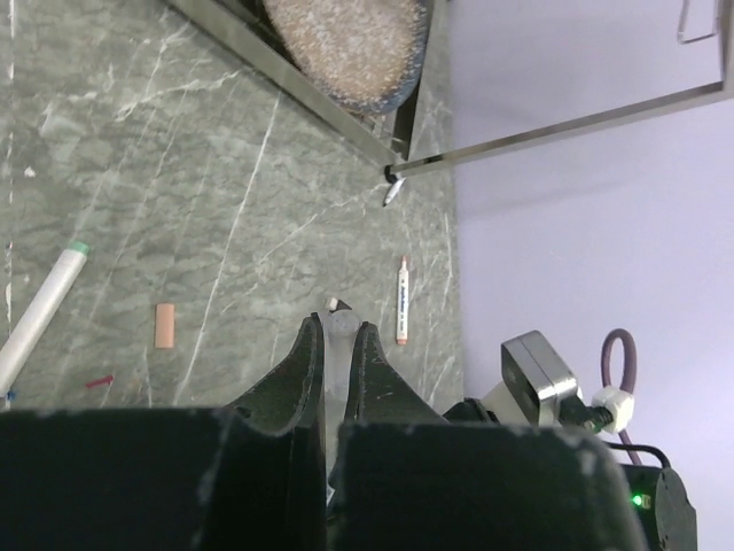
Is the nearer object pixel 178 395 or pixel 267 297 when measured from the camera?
pixel 178 395

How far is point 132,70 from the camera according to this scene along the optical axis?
1.006 feet

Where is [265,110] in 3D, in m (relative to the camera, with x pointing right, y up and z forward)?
(-0.091, 0.152, 0.406)

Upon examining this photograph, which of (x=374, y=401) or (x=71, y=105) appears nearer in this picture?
(x=374, y=401)

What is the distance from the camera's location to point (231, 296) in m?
0.364

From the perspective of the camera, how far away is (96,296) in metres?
0.281

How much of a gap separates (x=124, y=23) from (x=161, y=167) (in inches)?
3.85

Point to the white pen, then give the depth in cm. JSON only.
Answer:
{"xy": [400, 302], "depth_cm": 56.8}

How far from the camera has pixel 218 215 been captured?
0.359 meters

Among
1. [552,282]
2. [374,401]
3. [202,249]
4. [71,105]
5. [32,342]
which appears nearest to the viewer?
[374,401]

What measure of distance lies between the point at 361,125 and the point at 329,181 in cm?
6.6

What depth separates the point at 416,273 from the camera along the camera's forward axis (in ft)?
2.021

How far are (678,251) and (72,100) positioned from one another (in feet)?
2.265

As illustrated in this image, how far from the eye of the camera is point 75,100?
0.277 meters

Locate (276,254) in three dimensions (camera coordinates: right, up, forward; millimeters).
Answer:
(-80, 22, 408)

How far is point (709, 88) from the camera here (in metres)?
0.374

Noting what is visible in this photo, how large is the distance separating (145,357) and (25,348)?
0.239 feet

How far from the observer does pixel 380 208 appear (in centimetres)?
55.2
